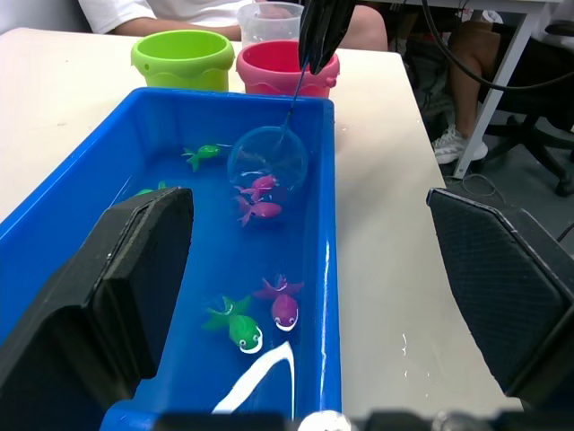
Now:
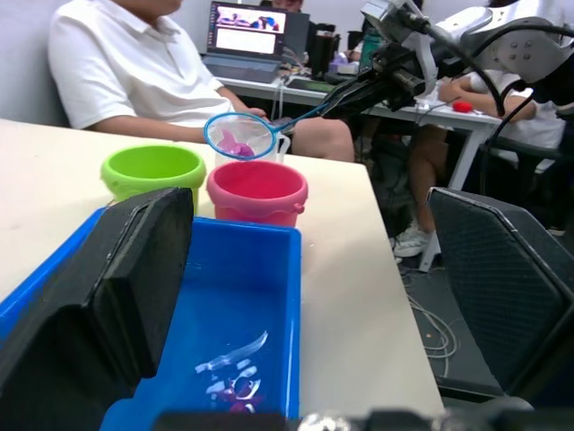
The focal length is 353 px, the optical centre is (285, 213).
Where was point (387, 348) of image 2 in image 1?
[419, 215]
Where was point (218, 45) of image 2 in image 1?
out of view
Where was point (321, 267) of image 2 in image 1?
[354, 148]
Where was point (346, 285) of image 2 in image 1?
[380, 164]
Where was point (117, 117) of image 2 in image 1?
[137, 19]
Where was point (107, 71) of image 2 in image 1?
out of view
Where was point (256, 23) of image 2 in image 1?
out of view
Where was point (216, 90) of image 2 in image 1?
out of view
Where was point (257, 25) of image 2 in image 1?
out of view
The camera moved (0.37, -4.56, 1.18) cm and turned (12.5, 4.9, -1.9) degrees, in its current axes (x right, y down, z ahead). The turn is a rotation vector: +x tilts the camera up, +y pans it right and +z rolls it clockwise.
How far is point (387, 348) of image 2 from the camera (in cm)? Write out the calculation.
Match in image 1: (419, 215)
Lens distortion: small
Corrected for the turn = (419, 215) rotated by (-12.5, -4.9, 1.9) degrees = (387, 296)
Parallax in y = 296 - 348 = -52 px
Pixels from centre = 296 - 213 = 83 px
Depth = (focal length · move down - pixels from centre · move ahead) / parallax = (353 · (-4.56) - 83 · 1.18) / (-52) = (-1609.68 - 97.94) / (-52) = -1707.62 / (-52) = 32.8 cm
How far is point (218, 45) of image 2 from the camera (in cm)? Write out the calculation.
Match in image 1: out of view, so can't triangulate
Depth ≈ 143.7 cm
